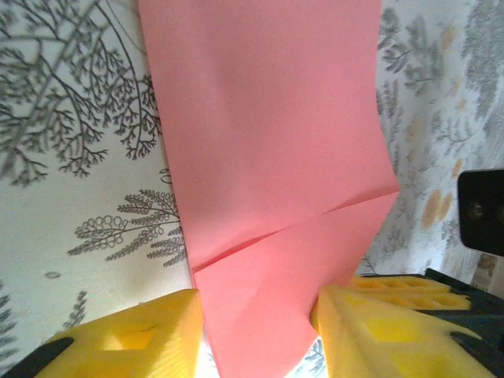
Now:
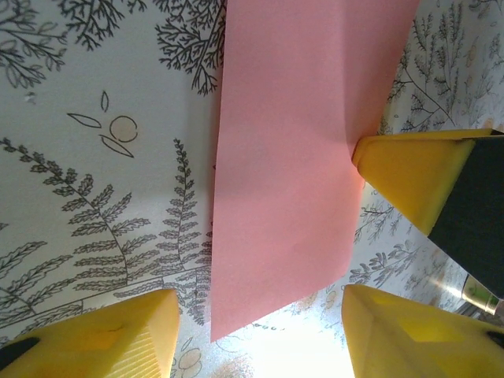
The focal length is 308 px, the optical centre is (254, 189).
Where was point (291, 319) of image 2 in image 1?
out of view
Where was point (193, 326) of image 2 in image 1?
out of view
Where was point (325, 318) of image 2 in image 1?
out of view
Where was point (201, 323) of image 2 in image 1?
out of view
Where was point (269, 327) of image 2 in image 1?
out of view
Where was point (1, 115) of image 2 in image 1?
out of view
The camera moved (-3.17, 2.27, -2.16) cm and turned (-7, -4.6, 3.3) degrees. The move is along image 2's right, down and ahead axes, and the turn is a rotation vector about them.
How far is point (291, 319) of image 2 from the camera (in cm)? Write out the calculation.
In image 1: out of view, so can't triangulate
Depth ≈ 17.1 cm
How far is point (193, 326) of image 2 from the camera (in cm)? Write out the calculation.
In image 1: out of view, so can't triangulate
Depth ≈ 12.5 cm
